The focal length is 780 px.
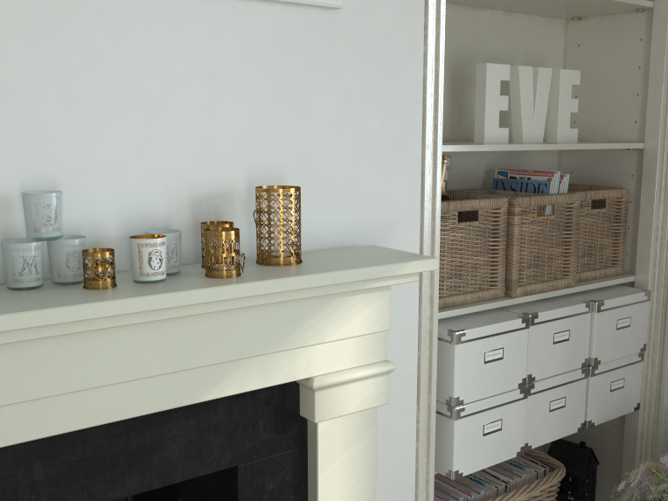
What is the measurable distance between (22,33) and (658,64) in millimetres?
1767

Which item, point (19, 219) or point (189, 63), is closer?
point (19, 219)

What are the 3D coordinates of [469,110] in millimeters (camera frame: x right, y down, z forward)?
(409, -420, 2323)

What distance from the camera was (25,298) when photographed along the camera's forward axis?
1139 mm

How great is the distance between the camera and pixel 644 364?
237 cm

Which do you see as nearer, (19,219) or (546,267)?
(19,219)

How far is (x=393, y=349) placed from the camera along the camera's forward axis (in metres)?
1.76

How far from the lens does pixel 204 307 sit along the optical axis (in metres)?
1.24

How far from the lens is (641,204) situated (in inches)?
91.7

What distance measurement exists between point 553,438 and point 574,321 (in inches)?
13.0

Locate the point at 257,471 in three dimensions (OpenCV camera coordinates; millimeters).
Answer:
(-142, 413, 1447)

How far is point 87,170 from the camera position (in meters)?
1.31

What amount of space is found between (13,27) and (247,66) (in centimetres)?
41

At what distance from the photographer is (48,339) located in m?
1.14

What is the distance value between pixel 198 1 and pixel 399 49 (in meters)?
0.47

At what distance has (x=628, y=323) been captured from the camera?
2.24 metres

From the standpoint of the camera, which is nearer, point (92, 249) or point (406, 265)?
point (92, 249)

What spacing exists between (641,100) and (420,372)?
116cm

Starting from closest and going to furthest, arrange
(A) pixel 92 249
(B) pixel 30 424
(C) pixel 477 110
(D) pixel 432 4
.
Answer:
1. (B) pixel 30 424
2. (A) pixel 92 249
3. (D) pixel 432 4
4. (C) pixel 477 110

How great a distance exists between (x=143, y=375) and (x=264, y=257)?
0.31 metres

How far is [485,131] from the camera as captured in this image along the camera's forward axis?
6.67 ft

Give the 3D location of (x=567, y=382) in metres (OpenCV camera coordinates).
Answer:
(0.65, 0.37, 2.12)

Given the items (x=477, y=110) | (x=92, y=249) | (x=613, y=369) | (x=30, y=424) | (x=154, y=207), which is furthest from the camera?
(x=613, y=369)
